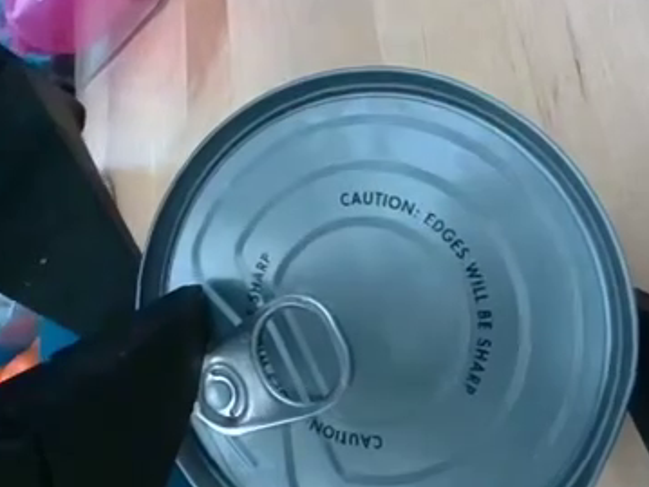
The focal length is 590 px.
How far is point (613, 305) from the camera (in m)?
0.082
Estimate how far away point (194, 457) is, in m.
0.105
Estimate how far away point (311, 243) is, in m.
0.097
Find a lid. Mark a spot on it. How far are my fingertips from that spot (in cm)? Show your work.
Where the fingertips would meet: at (393, 312), depth ≈ 11.0 cm
Lid: at (387, 306), depth ≈ 9.3 cm
Ahead = object depth - fingertip depth = 9.3 - 11.0 = -1.7 cm
Right of the fingertips ≈ -0.2 cm
Down from the fingertips ≈ -0.4 cm
Distance = sqrt(ahead^2 + right^2 + down^2) = sqrt((-1.7)^2 + (-0.2)^2 + (-0.4)^2) = 1.8 cm
